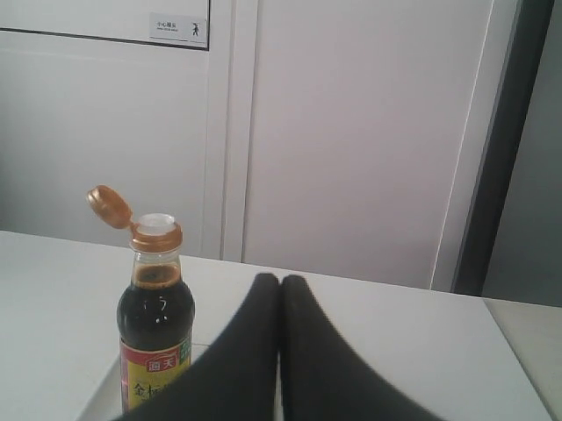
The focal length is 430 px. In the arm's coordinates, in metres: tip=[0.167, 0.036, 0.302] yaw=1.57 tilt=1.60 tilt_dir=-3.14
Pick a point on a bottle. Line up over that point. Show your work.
Bottle: at (157, 329)
Going straight down, the gripper lands: below the picture
Offset right in the picture ≈ -0.094 m
Offset up in the picture ≈ 0.203 m
Picture right, in the arm's axes = (cos(yaw), sin(yaw)) = (cos(1.57), sin(1.57)) = (0.001, 1.000)
Picture up, in the arm's axes = (-sin(yaw), cos(yaw)) = (-1.000, 0.001)
Move = offset right × picture right + offset up × picture up = -0.094 × (0.001, 1.000) + 0.203 × (-1.000, 0.001) = (-0.203, -0.094) m
Target = tip + move = (0.167, 0.036) + (-0.203, -0.094) = (-0.036, -0.058) m
Length of the move = √((-0.203)² + (-0.094)²) = 0.224 m
Lined up to begin with (within 0.02 m)? 0.224 ≥ 0.02, so no
